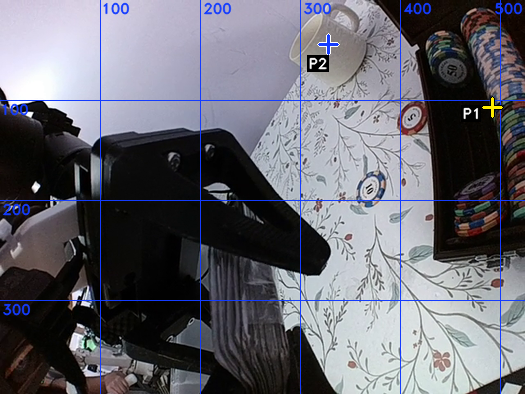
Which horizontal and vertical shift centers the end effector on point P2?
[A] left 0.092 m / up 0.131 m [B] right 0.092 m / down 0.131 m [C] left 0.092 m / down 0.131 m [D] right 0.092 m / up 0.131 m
D
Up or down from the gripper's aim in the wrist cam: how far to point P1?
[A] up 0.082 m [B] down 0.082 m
A
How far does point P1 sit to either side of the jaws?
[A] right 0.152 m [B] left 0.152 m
A
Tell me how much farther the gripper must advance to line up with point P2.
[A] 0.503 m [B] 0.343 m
B
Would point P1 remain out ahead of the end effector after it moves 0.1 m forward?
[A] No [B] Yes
A
